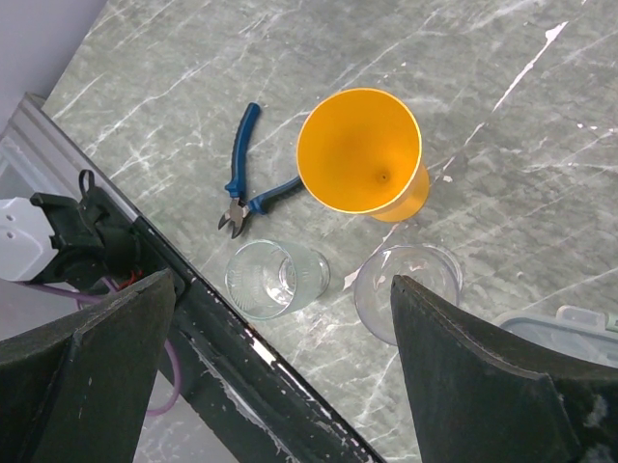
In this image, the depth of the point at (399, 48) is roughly 44 cm.
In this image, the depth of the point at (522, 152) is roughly 40 cm.
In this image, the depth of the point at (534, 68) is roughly 40 cm.
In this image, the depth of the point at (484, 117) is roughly 41 cm.
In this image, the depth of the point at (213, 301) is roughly 49 cm.
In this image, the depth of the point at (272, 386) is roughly 46 cm.
